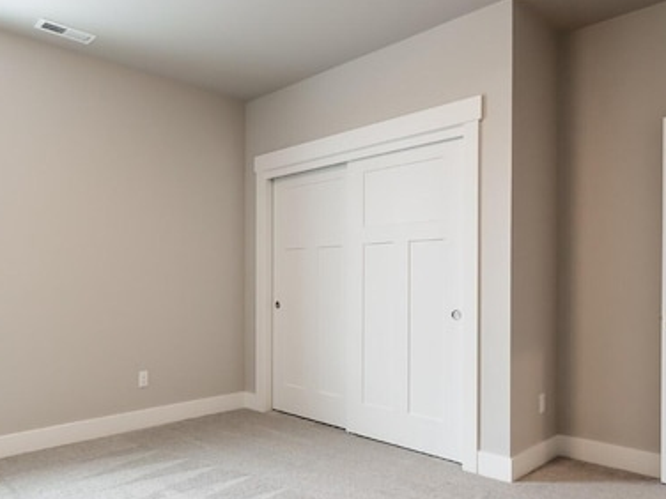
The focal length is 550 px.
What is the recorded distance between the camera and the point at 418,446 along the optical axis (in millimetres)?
3560

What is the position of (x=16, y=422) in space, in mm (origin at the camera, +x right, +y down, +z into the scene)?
(-2006, 1095, 3176)

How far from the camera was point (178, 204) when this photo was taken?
166 inches

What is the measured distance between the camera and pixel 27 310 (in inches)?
129

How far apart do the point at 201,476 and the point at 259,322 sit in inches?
69.3

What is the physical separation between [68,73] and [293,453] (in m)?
2.93

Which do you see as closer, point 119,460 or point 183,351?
point 119,460

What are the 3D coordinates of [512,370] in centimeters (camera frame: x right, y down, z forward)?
(98, 68, 317)

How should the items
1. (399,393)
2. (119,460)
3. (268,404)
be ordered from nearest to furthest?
(119,460) → (399,393) → (268,404)

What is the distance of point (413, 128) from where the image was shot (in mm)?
3614

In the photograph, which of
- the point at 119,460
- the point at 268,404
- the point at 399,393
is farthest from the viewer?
the point at 268,404

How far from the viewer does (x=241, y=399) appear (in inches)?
181

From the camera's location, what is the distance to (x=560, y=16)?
354 centimetres

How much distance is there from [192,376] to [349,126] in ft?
7.43

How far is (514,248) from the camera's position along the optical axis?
3.23 meters

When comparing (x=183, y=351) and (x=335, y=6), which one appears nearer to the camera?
(x=335, y=6)

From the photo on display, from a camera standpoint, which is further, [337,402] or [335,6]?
[337,402]

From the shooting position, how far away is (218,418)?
13.8 ft

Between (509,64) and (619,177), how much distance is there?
3.16ft

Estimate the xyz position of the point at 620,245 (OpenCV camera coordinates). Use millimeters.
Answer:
(1660, -12, 3490)

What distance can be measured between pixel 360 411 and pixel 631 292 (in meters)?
1.83

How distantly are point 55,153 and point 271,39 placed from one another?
160 cm

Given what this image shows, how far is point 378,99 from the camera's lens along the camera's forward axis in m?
3.83
